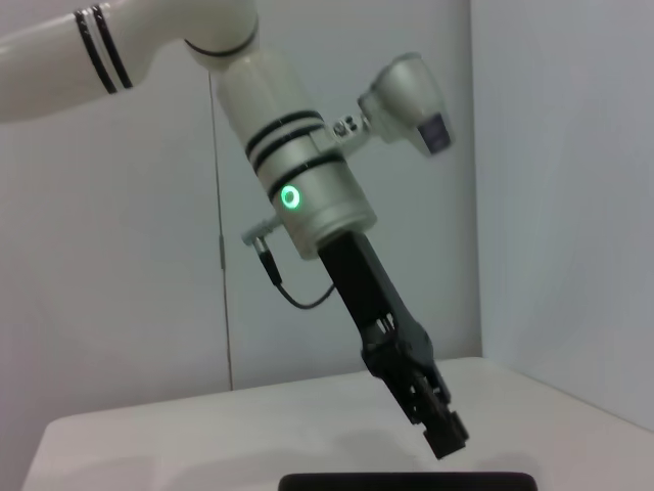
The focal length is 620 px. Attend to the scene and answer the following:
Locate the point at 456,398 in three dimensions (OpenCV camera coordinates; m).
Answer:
(0.147, 0.182, 0.746)

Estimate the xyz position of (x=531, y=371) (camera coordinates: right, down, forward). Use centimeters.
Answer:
(25.5, 16.1, 80.3)

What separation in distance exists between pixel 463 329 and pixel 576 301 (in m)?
0.234

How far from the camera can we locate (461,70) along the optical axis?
85.0 centimetres

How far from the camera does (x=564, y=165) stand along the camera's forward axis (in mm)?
699

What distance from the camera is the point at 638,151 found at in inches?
23.63

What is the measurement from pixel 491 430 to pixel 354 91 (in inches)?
17.68

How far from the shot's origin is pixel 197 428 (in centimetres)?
69.6

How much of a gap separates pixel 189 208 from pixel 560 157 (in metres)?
0.447

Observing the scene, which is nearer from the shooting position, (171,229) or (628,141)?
(628,141)

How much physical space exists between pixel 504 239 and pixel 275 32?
1.305 ft

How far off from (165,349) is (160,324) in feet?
0.109

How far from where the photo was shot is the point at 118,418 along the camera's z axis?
0.734 m

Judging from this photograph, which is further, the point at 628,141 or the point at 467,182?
the point at 467,182

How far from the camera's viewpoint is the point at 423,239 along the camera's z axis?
878 millimetres

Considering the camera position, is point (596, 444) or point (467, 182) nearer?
point (596, 444)

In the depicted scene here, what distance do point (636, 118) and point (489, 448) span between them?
347mm

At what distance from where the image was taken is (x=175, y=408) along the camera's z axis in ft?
2.492

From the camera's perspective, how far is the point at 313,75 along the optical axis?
0.794m

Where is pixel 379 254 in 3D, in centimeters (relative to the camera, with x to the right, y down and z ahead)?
(6.4, 1.0, 86.3)

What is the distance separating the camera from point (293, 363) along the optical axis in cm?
85.2
